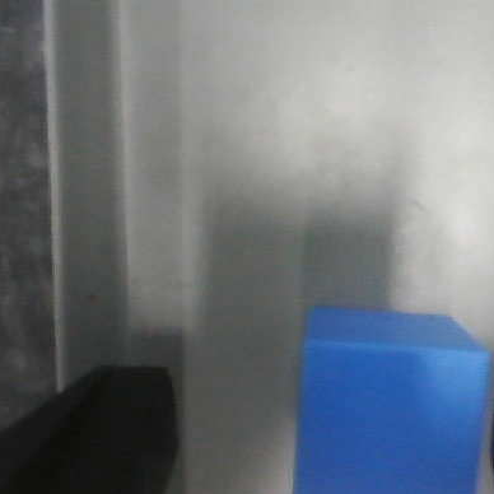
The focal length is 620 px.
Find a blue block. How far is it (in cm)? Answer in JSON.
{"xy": [392, 382], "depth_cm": 11.0}
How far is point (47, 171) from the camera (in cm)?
14.2
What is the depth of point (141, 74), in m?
0.137
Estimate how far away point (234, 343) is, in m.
0.144
